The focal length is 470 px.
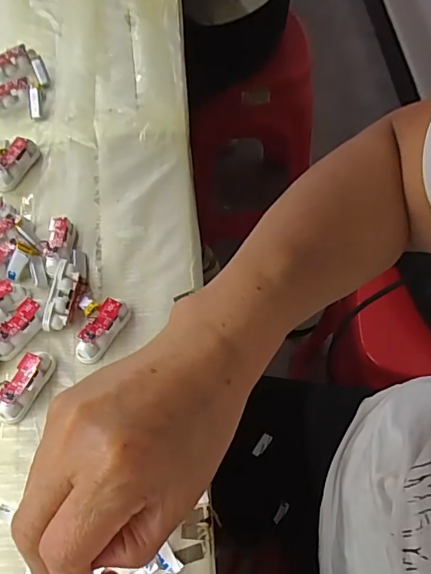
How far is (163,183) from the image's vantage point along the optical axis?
0.498 m

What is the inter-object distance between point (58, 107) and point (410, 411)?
1.590 feet

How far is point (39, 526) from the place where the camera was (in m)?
0.161

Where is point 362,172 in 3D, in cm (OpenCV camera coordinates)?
(8.1, -5.9, 30.3)

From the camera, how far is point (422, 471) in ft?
1.085

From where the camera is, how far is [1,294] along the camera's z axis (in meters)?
0.399

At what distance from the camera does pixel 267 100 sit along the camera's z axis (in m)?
1.137

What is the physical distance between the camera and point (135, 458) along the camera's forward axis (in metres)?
0.159

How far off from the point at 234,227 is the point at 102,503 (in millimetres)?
1259

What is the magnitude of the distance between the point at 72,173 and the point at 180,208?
0.397 ft

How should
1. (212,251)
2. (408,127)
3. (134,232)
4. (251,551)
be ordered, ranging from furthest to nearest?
(212,251)
(251,551)
(134,232)
(408,127)

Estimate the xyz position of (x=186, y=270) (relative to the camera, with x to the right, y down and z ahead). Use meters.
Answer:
(-0.028, -0.009, 0.435)

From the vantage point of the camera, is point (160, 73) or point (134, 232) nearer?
point (134, 232)

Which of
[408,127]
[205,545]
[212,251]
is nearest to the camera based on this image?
[205,545]

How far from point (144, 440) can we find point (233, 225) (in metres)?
1.243

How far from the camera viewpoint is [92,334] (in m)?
0.373

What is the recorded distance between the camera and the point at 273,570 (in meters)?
0.560

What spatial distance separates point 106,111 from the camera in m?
0.566

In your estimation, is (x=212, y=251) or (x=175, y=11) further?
(x=212, y=251)

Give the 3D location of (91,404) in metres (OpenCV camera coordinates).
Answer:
(-0.048, 0.045, 0.174)

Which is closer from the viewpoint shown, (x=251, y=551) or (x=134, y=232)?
(x=134, y=232)

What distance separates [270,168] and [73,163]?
120.5cm

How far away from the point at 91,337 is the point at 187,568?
0.622ft
